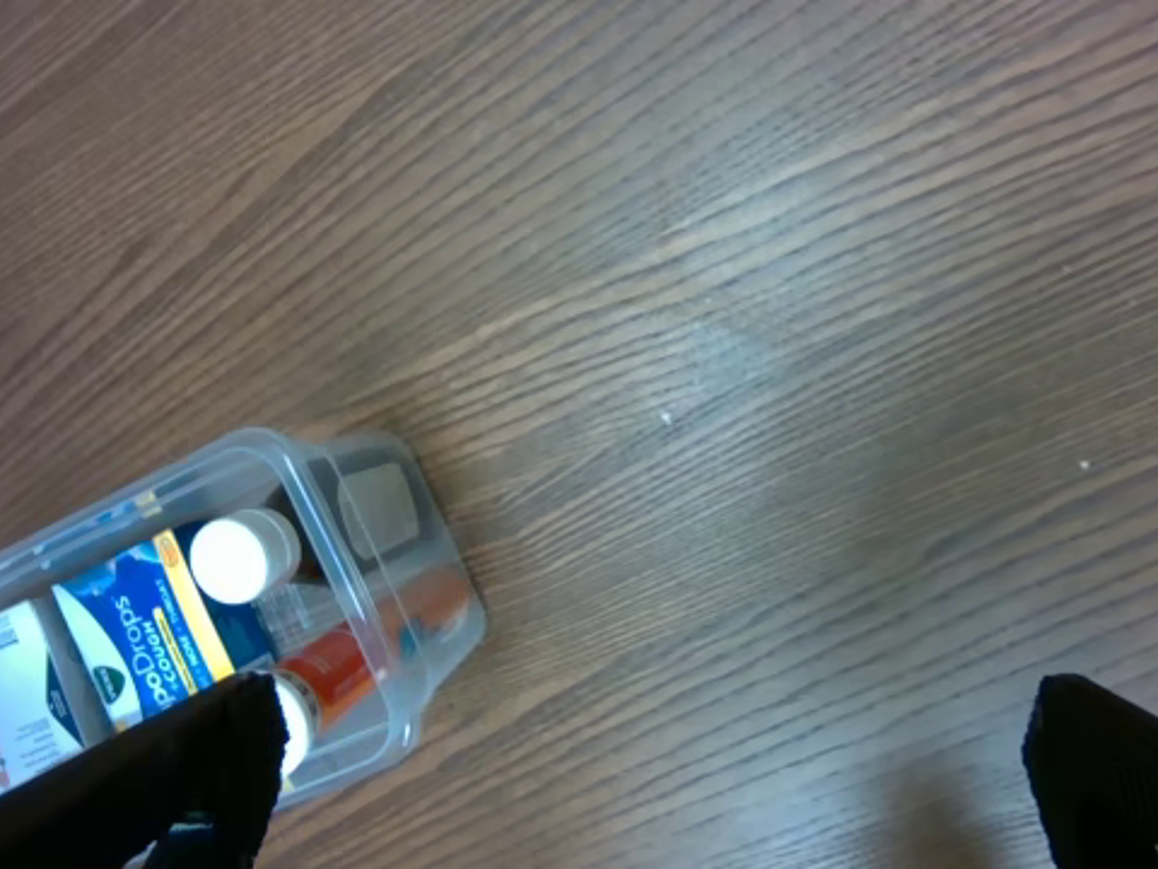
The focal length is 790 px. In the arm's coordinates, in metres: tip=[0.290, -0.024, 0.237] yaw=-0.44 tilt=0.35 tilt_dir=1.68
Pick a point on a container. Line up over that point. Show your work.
Container: pixel (343, 483)
Going straight down, the gripper lands at: (758, 440)
Gap right in the image ~ -0.156 m
Gap up in the image ~ -0.012 m
Image right, in the arm's axes = (cos(yaw), sin(yaw)) = (cos(-0.44), sin(-0.44)) = (0.905, -0.426)
Image up, in the arm's axes = (-sin(yaw), cos(yaw)) = (0.426, 0.905)
Move = gap right * image right + gap up * image up = -0.156 * (0.905, -0.426) + (-0.012) * (0.426, 0.905) = (-0.146, 0.056) m
New position = tip + move = (0.290, -0.024) + (-0.146, 0.056) = (0.144, 0.032) m
Length of the move = sqrt((-0.146)**2 + 0.056**2) = 0.156 m
Already lined up (within 0.02 m)? 0.156 >= 0.02, so no
